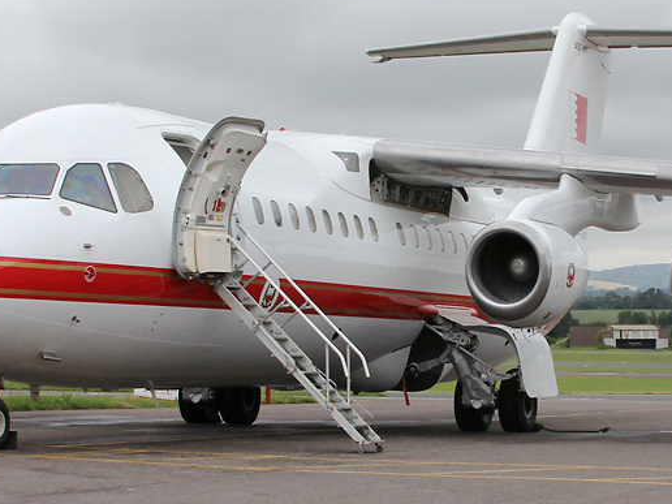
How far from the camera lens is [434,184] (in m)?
19.8

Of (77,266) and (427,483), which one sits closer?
(427,483)

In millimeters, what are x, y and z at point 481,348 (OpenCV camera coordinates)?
(2309, 1534, 20367)

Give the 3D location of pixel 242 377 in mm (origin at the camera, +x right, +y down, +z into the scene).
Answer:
(-1233, 1677, 17474)

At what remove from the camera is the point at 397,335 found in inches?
765

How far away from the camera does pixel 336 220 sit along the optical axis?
18.1 metres

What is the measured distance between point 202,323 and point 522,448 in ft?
14.2

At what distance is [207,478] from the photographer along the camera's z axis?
1216 cm

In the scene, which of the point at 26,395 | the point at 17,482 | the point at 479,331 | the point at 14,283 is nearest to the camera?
the point at 17,482

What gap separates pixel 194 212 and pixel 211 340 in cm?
173

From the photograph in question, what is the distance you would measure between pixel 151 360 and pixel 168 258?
1265 mm

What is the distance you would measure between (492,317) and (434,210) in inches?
142

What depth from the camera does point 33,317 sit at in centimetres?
1394

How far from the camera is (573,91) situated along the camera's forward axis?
71.5ft

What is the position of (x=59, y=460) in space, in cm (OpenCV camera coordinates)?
(-284, 216, 1367)

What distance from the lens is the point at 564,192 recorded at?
1870 centimetres

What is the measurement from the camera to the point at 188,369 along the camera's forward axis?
16.3 meters

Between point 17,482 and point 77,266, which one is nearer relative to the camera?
point 17,482

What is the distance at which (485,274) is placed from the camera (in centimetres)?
1789

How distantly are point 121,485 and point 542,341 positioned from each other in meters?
10.5

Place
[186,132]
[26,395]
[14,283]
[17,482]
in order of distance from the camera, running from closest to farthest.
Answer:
1. [17,482]
2. [14,283]
3. [186,132]
4. [26,395]

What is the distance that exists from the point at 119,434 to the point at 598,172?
7.68m
